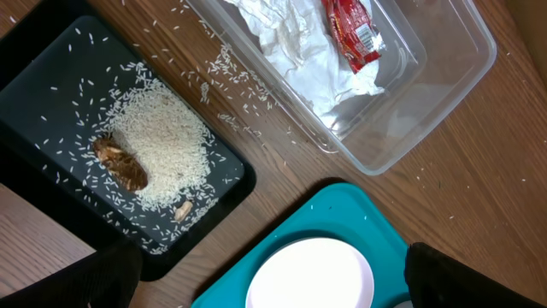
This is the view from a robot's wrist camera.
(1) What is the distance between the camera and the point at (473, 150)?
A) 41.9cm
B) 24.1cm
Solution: A)
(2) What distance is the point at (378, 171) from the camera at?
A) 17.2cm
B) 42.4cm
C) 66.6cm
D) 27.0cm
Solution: D)
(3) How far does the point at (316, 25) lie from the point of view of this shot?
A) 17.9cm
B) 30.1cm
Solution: B)
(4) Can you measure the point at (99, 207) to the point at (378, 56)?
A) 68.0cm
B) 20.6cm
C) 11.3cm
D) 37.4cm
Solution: D)
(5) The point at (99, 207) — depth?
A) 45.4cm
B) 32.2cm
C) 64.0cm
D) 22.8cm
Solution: B)
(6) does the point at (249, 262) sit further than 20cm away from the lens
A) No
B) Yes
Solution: B)
